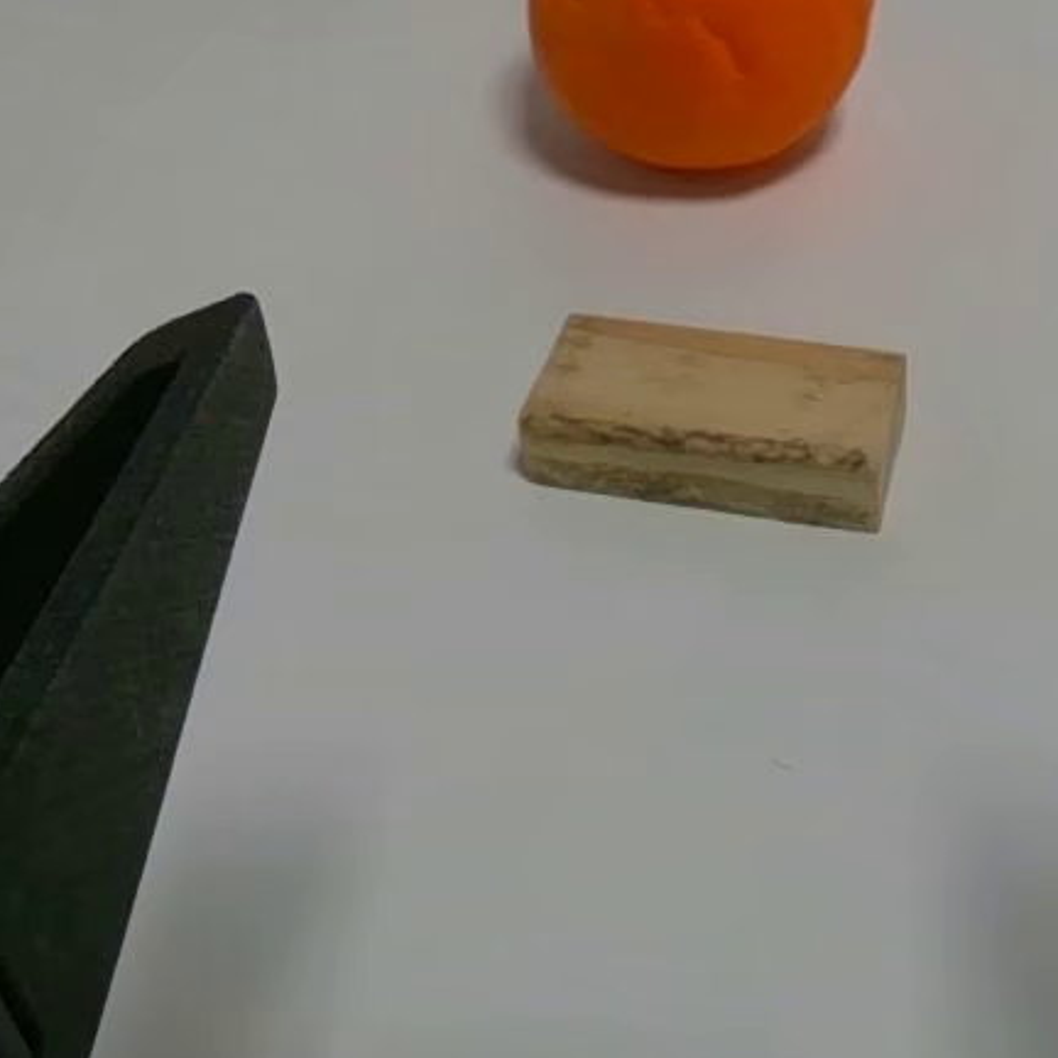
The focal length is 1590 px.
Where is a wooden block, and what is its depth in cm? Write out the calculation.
Position in the image: (709, 420)
Edges: (530, 399), (897, 444)
Size in pixels = sqrt((897 - 530)**2 + (444 - 399)**2) = 370 px
Actual size ~ 6.3 cm
Distance = focal length * actual size / size in pixels = 1590 * 6.3 / 370 = 27.1 cm
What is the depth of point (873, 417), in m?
0.27
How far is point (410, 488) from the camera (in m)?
0.28
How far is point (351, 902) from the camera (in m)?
0.22
